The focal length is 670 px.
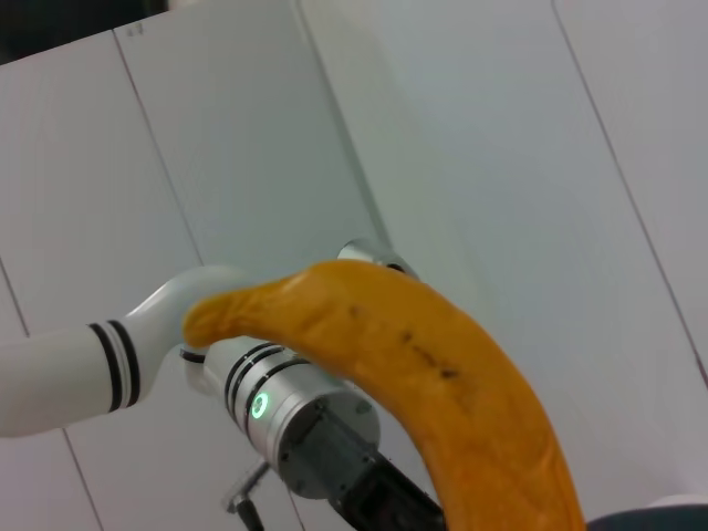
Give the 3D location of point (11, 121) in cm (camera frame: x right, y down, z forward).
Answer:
(-66.4, -27.8, 128.4)

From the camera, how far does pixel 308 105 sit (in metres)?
1.311

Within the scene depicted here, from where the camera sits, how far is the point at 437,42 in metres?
0.771

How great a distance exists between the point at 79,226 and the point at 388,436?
27.26 inches

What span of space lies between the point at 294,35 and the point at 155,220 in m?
0.456

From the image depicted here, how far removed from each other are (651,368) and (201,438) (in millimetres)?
798

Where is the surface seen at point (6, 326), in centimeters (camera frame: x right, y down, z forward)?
(-64.6, 10.8, 122.9)

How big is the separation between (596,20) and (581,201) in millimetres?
160

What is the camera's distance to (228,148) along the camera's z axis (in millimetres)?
1292

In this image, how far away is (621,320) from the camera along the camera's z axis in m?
0.613

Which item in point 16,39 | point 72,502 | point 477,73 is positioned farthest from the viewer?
point 16,39

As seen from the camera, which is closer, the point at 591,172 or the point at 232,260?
the point at 591,172

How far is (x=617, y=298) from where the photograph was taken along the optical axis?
605mm

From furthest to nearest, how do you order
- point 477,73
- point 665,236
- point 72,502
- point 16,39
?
point 16,39
point 72,502
point 477,73
point 665,236

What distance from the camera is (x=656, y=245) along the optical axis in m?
0.535

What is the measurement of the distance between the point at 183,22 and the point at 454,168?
30.63 inches

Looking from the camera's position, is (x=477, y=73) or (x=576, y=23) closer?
(x=576, y=23)

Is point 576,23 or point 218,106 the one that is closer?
point 576,23

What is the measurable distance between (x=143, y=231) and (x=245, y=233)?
188mm

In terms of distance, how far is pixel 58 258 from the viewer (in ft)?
4.082

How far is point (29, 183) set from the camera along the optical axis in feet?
4.145

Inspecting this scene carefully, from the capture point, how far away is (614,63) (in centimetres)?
51.1

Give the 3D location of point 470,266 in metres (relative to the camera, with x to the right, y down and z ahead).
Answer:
(0.143, -0.002, 0.875)
